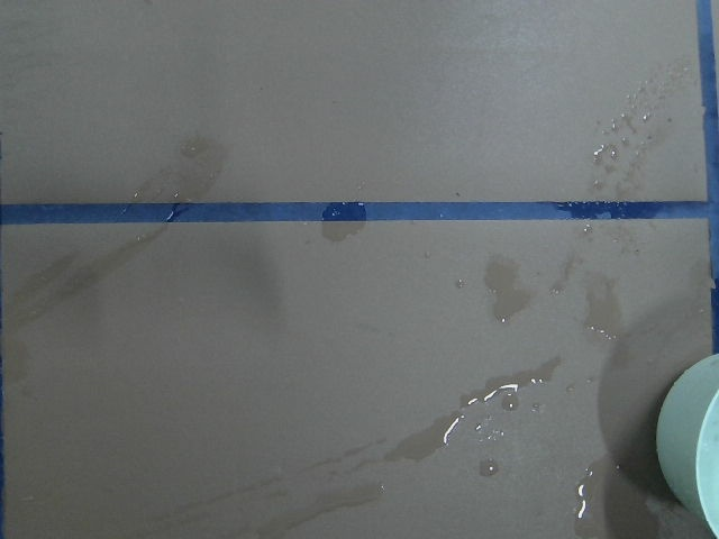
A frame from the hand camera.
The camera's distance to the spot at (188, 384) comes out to 267 millimeters.
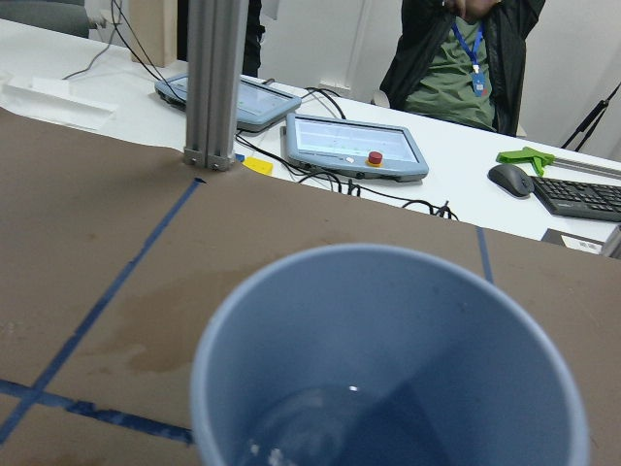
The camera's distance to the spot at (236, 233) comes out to 541 millimeters.
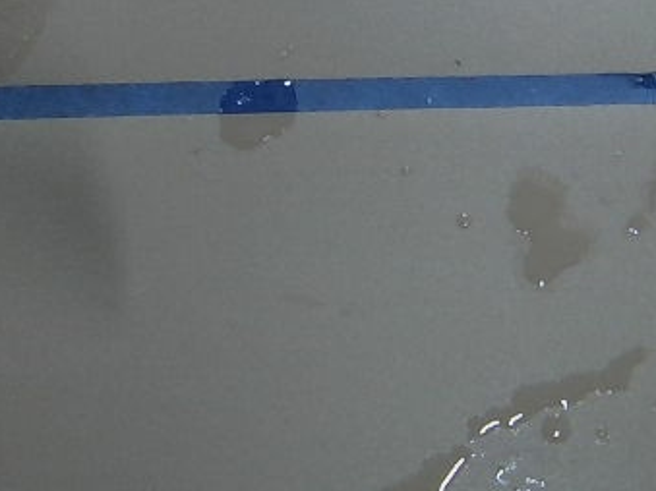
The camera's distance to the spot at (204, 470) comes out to 270 millimeters.
